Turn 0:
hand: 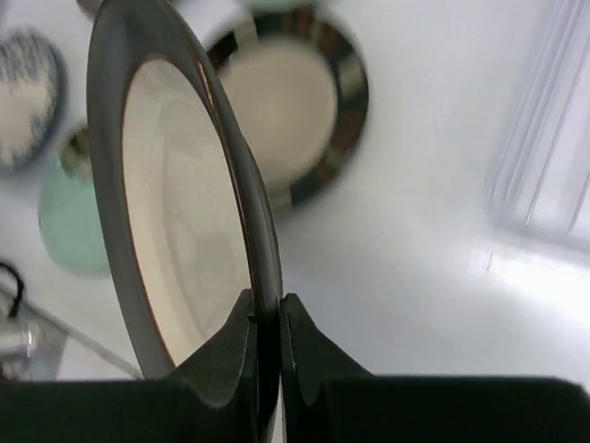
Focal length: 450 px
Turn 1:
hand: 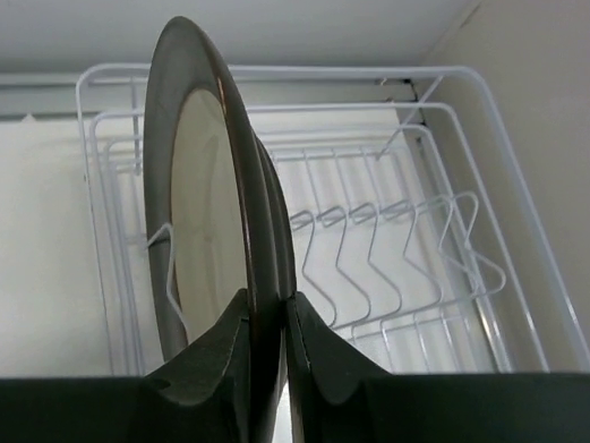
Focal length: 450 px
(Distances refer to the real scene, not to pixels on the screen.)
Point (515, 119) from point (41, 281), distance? The actual distance between point (515, 119) and point (41, 281) is close to 442 mm.
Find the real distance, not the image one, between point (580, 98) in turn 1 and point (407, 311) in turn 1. The segment joining point (580, 98) in turn 1 and point (407, 311) in turn 1 has a length of 231 mm.
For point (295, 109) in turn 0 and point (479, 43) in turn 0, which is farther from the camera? For point (295, 109) in turn 0 versus point (479, 43) in turn 0, the deeper object is point (295, 109) in turn 0.
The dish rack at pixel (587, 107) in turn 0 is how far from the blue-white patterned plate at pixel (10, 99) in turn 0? From the blue-white patterned plate at pixel (10, 99) in turn 0 to the dish rack at pixel (587, 107) in turn 0 it is 732 mm.
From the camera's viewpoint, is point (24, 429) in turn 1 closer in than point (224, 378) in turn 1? yes
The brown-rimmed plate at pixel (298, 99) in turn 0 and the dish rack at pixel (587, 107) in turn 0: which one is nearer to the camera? Between the brown-rimmed plate at pixel (298, 99) in turn 0 and the dish rack at pixel (587, 107) in turn 0, the one that comes first in depth is the dish rack.
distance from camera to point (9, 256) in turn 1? The camera depth at point (9, 256) in turn 1 is 313 mm.
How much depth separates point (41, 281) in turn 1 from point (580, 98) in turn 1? With point (41, 281) in turn 1 set to zero depth, point (580, 98) in turn 1 sits at 68 mm.
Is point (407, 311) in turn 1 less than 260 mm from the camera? no
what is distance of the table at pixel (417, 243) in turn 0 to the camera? The table at pixel (417, 243) in turn 0 sits 389 mm from the camera.
